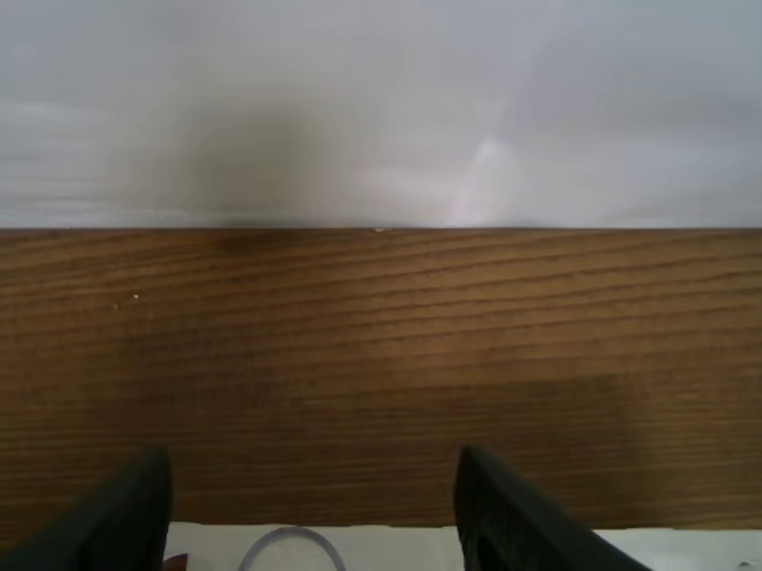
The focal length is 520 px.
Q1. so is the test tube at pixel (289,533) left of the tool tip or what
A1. Yes

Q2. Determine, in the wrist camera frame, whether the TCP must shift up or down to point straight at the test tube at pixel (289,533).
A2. Down

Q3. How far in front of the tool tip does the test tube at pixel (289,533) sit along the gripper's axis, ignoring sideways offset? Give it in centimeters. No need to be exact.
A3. Approx. 6 cm

